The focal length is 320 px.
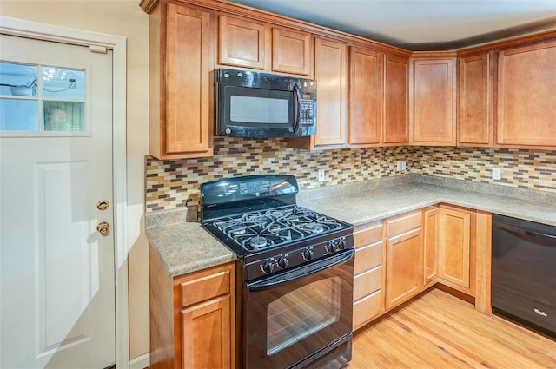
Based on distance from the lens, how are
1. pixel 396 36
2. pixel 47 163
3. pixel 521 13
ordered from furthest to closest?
pixel 396 36
pixel 521 13
pixel 47 163

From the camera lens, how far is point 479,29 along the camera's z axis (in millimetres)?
2564

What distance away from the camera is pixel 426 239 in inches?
107

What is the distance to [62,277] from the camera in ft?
5.94

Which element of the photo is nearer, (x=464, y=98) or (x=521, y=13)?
(x=521, y=13)

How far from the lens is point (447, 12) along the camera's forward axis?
221 cm

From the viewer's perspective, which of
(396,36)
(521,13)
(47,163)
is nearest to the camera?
(47,163)

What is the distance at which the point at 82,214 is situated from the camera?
183 cm

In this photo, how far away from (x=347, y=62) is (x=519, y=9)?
1.16m

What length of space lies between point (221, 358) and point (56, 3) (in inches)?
77.6

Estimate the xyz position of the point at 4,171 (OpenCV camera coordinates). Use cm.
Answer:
(-138, -7, 161)

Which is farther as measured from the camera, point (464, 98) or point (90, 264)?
point (464, 98)

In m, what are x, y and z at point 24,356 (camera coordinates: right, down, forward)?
(-1.39, 0.94, 1.75)

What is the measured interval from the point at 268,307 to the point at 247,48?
58.0 inches

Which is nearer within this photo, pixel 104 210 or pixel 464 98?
pixel 104 210

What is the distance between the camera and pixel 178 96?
1720mm

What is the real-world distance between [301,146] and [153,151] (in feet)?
3.34

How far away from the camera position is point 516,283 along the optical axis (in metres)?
2.38

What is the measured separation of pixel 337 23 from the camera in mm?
2381

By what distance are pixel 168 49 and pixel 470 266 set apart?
9.02 feet

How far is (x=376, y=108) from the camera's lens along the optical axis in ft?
8.84

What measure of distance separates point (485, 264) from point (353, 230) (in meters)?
1.35

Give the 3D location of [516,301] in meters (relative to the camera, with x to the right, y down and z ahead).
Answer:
(1.78, 0.88, 2.39)
